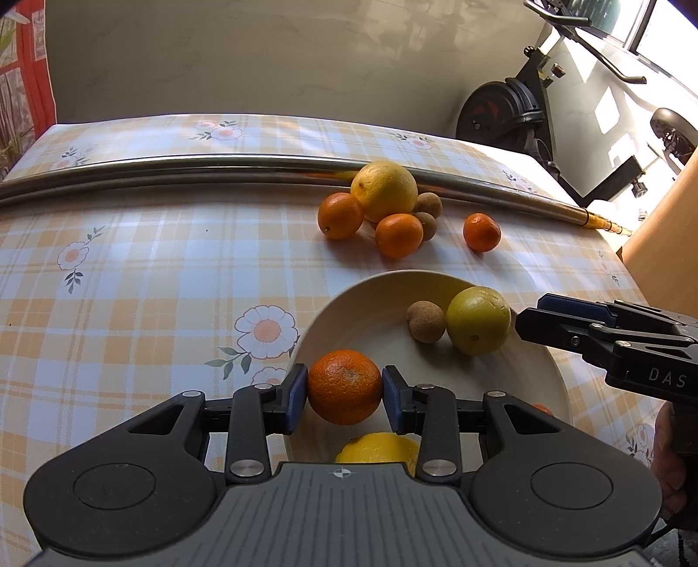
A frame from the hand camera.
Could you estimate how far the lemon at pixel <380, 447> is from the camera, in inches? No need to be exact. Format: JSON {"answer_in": 5}
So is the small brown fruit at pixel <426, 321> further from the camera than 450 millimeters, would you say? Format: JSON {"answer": false}
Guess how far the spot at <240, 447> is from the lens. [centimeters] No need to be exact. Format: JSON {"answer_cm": 7}
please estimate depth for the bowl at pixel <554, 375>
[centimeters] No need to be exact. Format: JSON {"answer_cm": 20}
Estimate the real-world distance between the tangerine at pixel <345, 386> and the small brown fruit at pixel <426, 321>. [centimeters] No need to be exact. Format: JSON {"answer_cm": 9}
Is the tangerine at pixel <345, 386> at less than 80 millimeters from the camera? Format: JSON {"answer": false}
